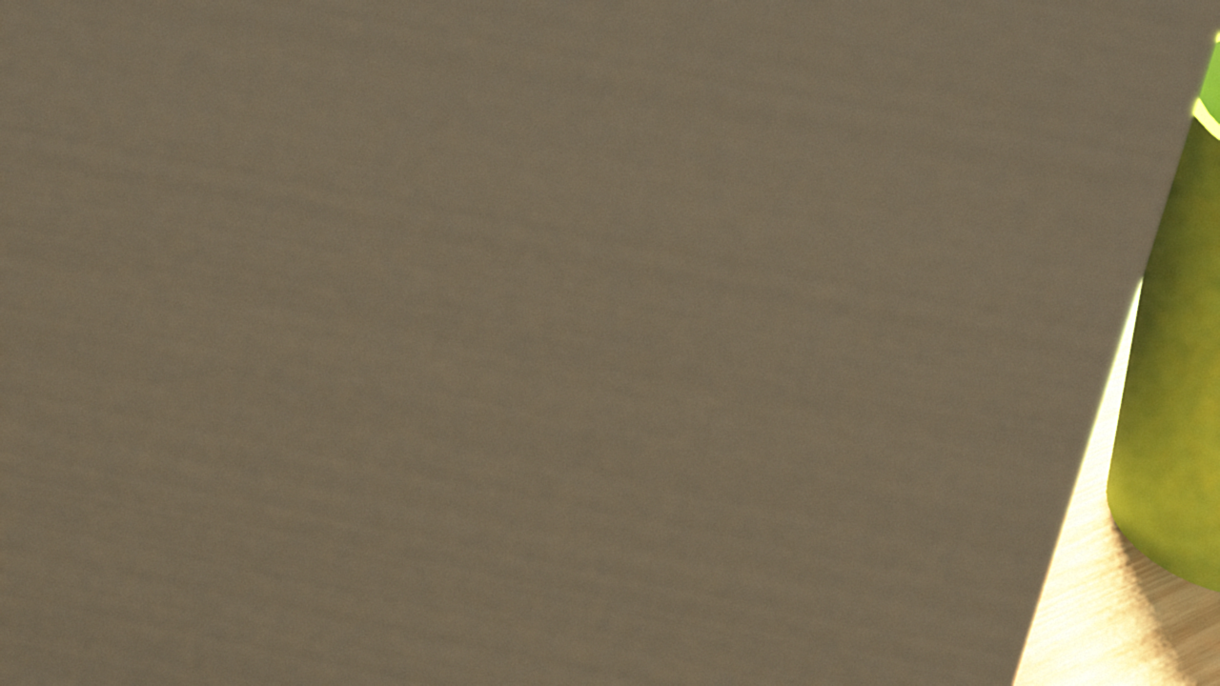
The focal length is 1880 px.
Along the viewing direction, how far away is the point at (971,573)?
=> 8.5 in
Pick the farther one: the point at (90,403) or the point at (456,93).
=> the point at (90,403)
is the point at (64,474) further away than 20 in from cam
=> no
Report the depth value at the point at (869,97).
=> 7.2 in
